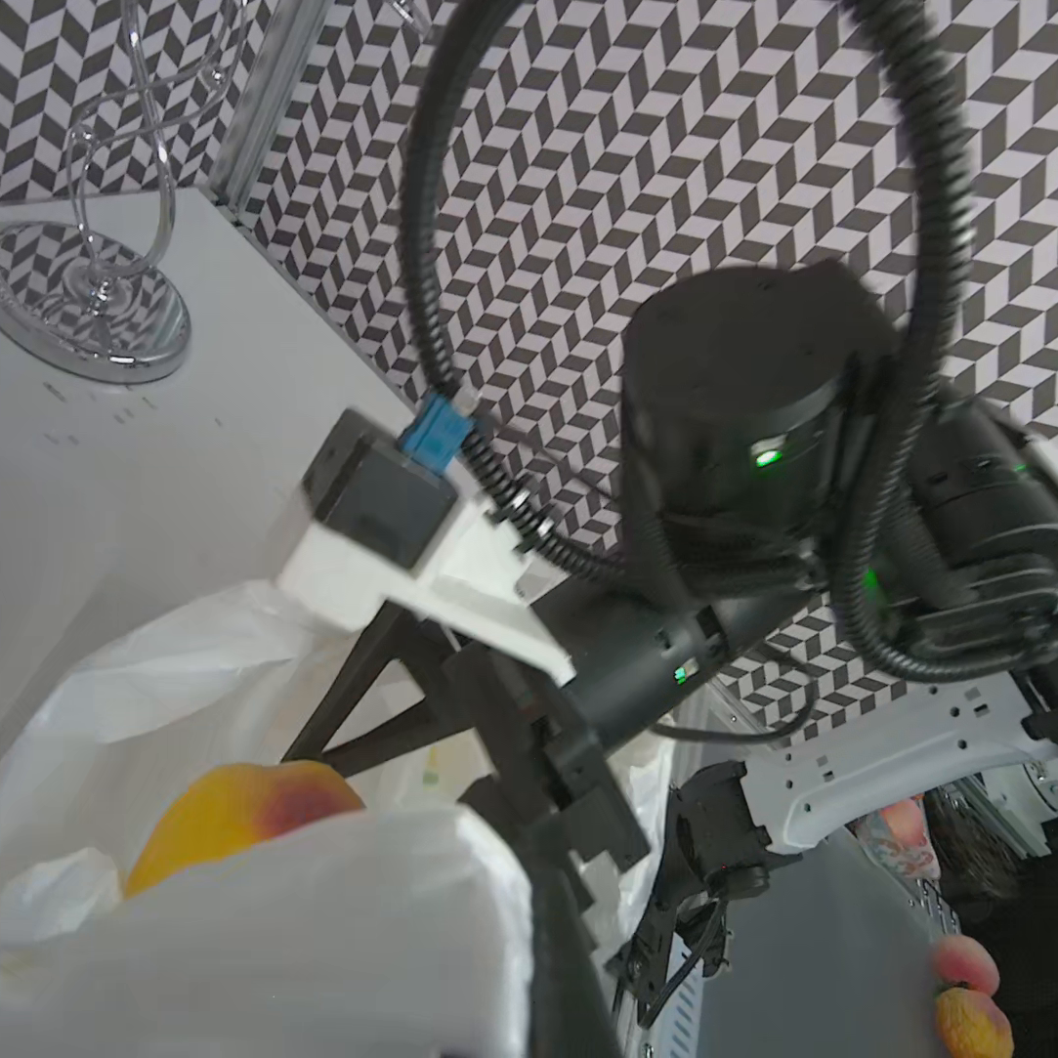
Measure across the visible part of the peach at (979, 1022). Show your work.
Physical span ≈ 7.0 cm
Opposite edges: (937, 1022), (1009, 1022)
Span in pixels = 1009 - 937 = 72 px
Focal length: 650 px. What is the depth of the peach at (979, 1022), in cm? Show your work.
Distance = focal length × physical span / span in pixels = 650 × 7.0 / 72 = 63.2 cm
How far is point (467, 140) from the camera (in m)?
0.639
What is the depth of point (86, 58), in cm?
52.4
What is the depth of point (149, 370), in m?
0.540
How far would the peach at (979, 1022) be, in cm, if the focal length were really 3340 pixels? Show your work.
Distance = focal length × physical span / span in pixels = 3340 × 7.0 / 72 = 324.7 cm
